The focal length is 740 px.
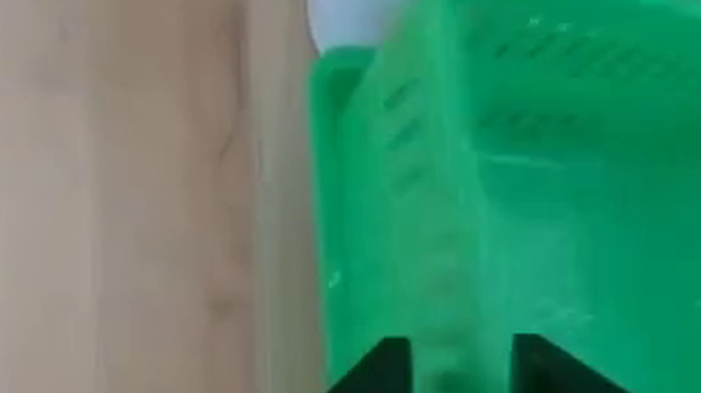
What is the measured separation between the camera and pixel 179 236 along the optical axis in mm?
337

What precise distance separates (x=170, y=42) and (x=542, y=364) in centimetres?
30.8

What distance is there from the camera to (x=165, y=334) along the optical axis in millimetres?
323

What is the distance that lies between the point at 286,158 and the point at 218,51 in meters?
0.06

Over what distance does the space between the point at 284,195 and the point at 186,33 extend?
0.09 m

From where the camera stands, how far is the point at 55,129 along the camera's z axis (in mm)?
337

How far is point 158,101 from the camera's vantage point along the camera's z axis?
35.2cm

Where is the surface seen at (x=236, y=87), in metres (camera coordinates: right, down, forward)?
(-0.055, -0.052, 0.364)

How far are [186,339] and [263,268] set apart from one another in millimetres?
47

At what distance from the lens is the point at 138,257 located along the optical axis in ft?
1.08

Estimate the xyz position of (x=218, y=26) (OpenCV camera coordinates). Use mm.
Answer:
(-64, -83, 371)

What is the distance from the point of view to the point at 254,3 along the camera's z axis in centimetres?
38.0

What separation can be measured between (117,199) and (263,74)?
0.09 m

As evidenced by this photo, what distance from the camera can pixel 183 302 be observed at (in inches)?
12.95

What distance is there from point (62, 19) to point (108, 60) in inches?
1.09

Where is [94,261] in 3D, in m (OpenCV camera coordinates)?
(-0.111, 0.029, 0.325)

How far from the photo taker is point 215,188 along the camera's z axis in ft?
1.14

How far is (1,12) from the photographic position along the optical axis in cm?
34.5
